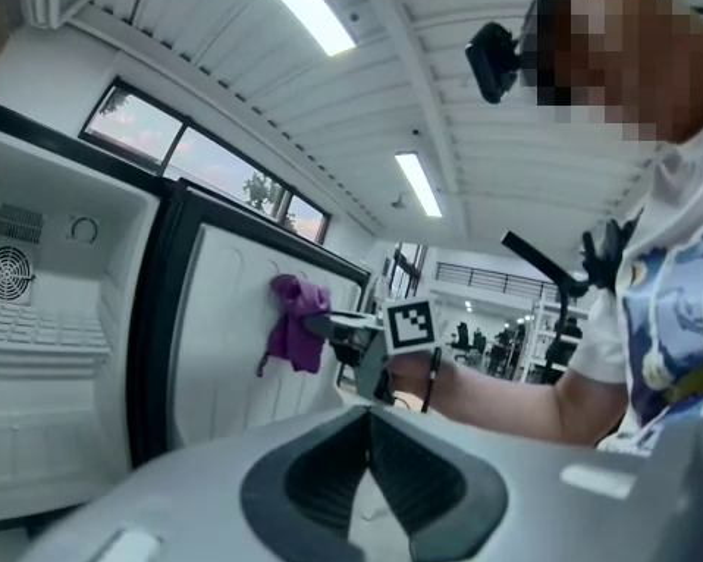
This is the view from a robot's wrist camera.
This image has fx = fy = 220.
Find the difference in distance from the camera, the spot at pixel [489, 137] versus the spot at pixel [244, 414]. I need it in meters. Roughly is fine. 1.3 metres
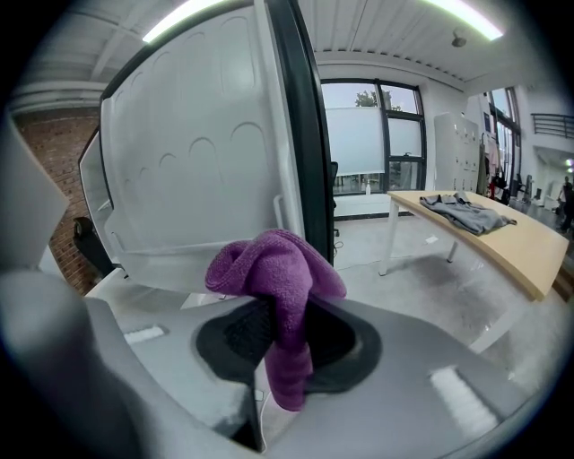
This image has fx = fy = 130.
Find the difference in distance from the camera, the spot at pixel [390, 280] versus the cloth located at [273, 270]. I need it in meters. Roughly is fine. 0.9 metres
